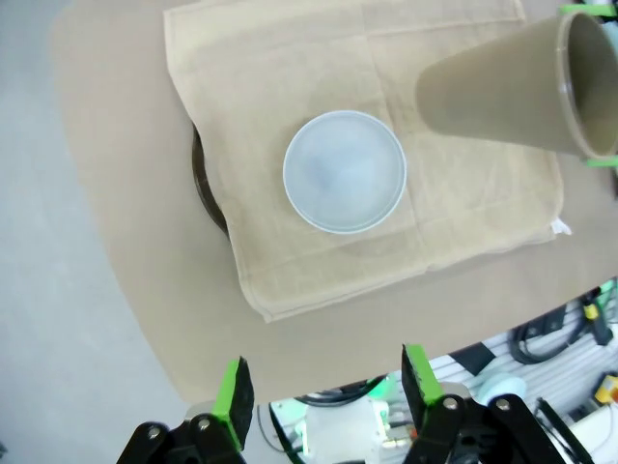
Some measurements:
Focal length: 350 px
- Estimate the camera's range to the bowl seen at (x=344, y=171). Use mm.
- That's 344 millimeters.
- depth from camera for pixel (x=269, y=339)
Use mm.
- About 417 millimeters.
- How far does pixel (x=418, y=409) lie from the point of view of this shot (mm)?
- It's 104 millimeters away.
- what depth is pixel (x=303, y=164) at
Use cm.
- Roughly 34.0 centimeters from the viewpoint.
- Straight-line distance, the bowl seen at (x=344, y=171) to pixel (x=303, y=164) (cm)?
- ~4.1 centimeters
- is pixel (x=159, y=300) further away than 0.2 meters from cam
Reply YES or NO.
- YES
